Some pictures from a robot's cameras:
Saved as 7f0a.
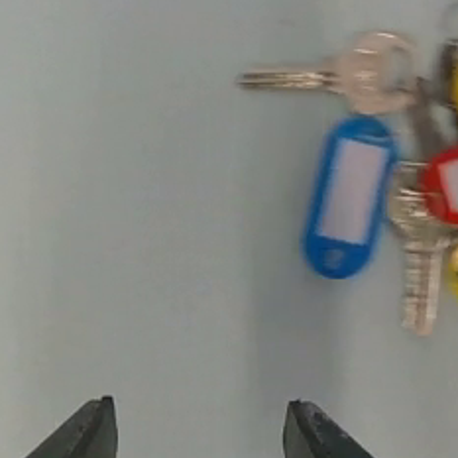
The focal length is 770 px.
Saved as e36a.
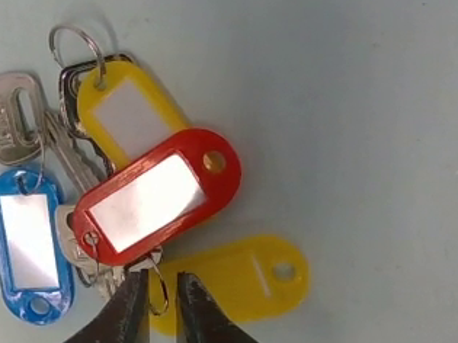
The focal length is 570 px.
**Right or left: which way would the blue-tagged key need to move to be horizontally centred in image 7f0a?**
left

